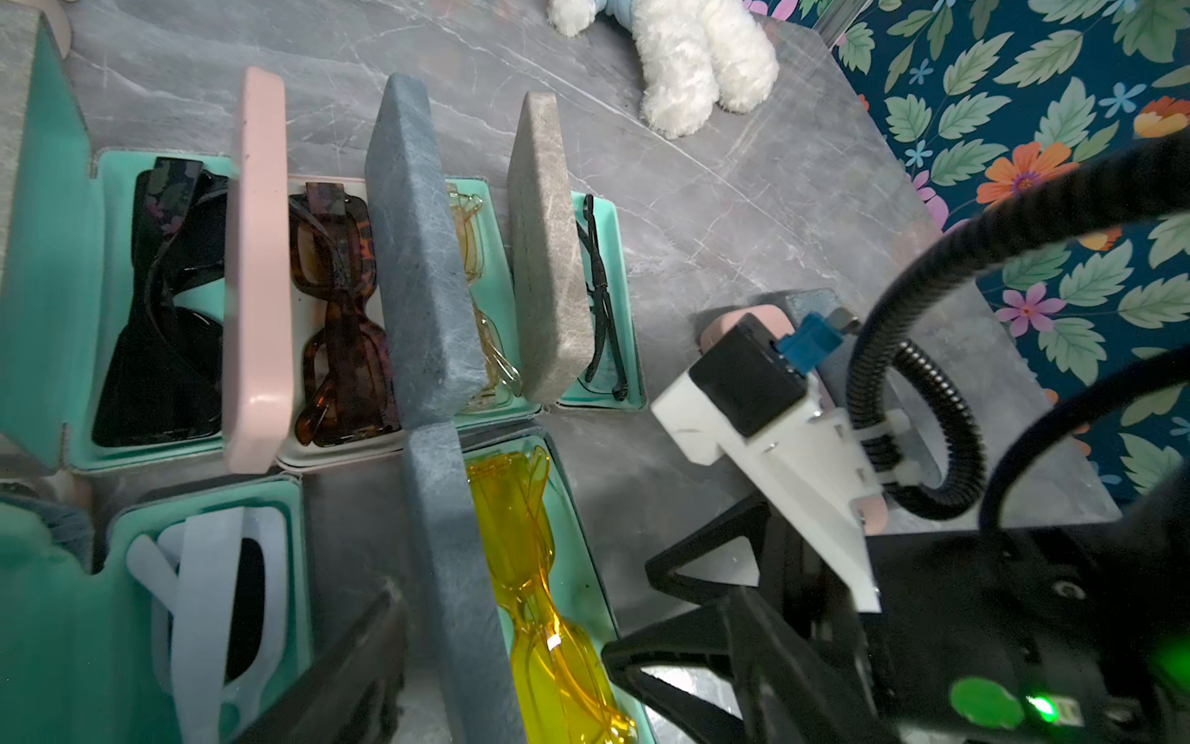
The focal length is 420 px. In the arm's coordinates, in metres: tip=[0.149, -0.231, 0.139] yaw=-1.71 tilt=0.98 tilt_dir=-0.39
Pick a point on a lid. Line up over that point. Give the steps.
Lid: at (450, 578)
Spot straight below the gripper: (484, 603)
Gap right in the picture ≈ -0.024 m
Gap up in the picture ≈ 0.008 m
Picture right, in the arm's axes = (cos(yaw), sin(yaw)) = (cos(-1.71), sin(-1.71)) = (-0.139, -0.990)
Picture up, in the arm's axes = (-sin(yaw), cos(yaw)) = (0.990, -0.139)
Move = gap right × picture right + gap up × picture up = -0.024 × (-0.139, -0.990) + 0.008 × (0.990, -0.139) = (0.011, 0.023) m
Goal = tip + move = (0.149, -0.231) + (0.011, 0.023) = (0.160, -0.208) m
Length of the move = √(0.011² + 0.023²) = 0.025 m
Lined up before moving (within 0.02 m)? 0.025 ≥ 0.02, so no
